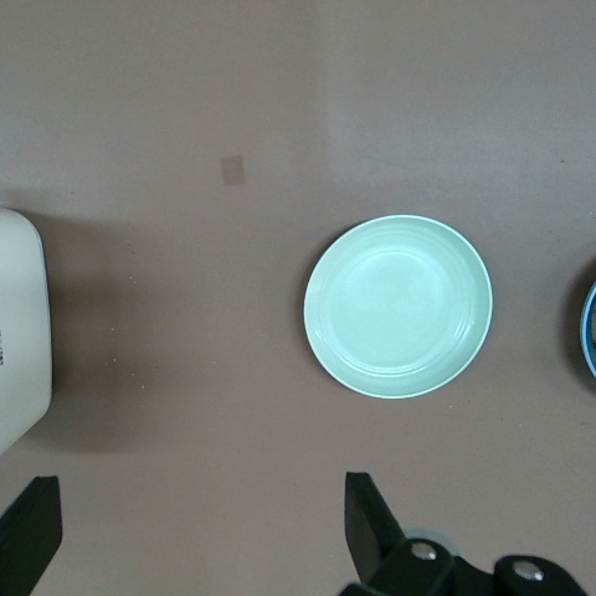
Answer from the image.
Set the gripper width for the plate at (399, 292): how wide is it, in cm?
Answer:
20.0
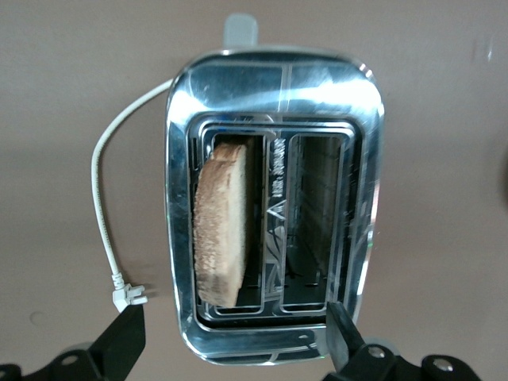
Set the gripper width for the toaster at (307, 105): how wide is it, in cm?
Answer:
15.2
